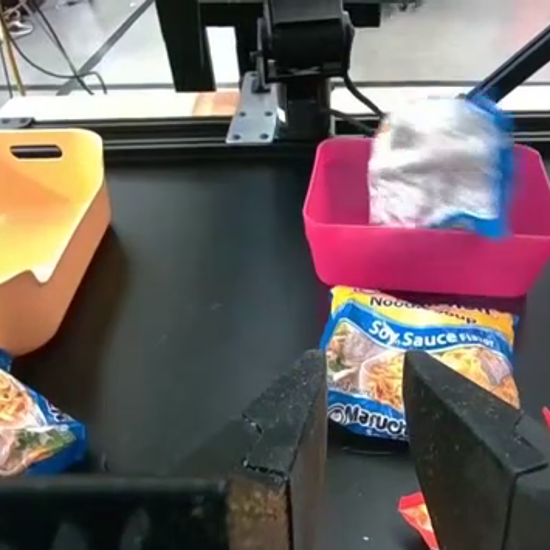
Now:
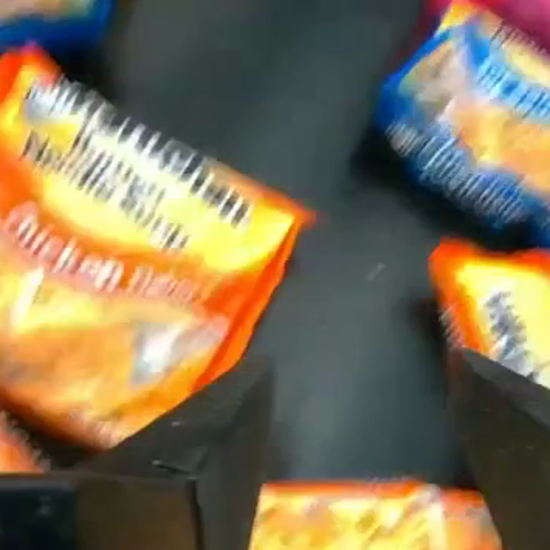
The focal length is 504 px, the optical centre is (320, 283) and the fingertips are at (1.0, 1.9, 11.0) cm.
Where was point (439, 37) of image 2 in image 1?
[333, 320]
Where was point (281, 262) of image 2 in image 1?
out of view
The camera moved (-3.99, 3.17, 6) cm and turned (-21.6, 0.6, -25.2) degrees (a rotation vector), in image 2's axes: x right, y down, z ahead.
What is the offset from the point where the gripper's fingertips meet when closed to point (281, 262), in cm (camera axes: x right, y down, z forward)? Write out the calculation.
Same point in image 1: out of view, so can't triangulate
Depth ≈ 19.0 cm
Right of the camera = (x − centre x) × depth / focal length = (281 − 320) × 19.0 / 504 = -1.5 cm
Down from the camera = (y − centre y) × depth / focal length = (262 − 283) × 19.0 / 504 = -0.8 cm
Offset = (right, down, depth) − fingertips = (-1.5, -0.8, 19.0) − (1.0, 1.9, 11.0) = (-2.5, -2.7, 8.0) cm
Would closing now pinch that exact spot? no
